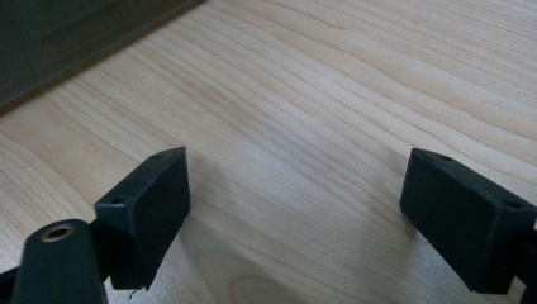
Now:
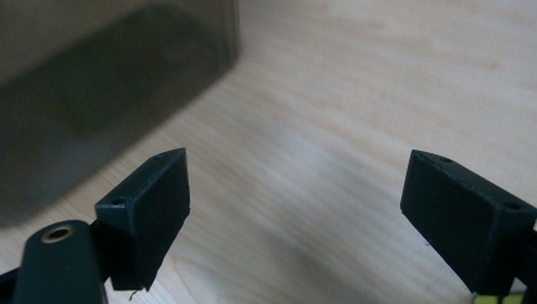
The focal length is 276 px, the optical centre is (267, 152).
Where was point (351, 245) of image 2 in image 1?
[382, 191]
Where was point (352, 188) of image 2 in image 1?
[381, 122]
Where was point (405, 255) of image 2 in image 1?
hidden
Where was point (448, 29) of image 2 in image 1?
out of view
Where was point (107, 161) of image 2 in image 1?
[55, 80]
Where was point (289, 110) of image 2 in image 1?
[298, 33]
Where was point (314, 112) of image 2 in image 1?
[330, 35]
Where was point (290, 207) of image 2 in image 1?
[299, 141]
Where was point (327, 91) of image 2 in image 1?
[346, 15]
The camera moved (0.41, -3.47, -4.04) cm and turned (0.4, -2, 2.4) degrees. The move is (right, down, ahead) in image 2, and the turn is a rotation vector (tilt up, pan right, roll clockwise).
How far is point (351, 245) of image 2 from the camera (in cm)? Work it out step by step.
Match in image 1: (382, 191)
Lens distortion: small
Corrected for the turn = (382, 191) rotated by (-0.4, 2, -2.4) degrees = (395, 188)
Disparity in y = 188 − 245 = -57 px
Pixels from centre = 188 − 152 = 36 px
Depth = (focal length × move down − pixels from centre × move ahead) / disparity = (276 × (-3.47) − 36 × (-4.04)) / (-57) = (-957.72 − (-145.44)) / (-57) = -812.28 / (-57) = 14.3 cm
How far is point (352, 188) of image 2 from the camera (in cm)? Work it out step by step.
Match in image 1: (381, 122)
Lens distortion: small
Corrected for the turn = (381, 122) rotated by (-0.4, 2, -2.4) degrees = (391, 118)
Disparity in y = 118 − 188 = -70 px
Pixels from centre = 118 − 152 = -34 px
Depth = (focal length × move down − pixels from centre × move ahead) / disparity = (276 × (-3.47) − (-34) × (-4.04)) / (-70) = (-957.72 − 137.36) / (-70) = -1095.08 / (-70) = 15.6 cm
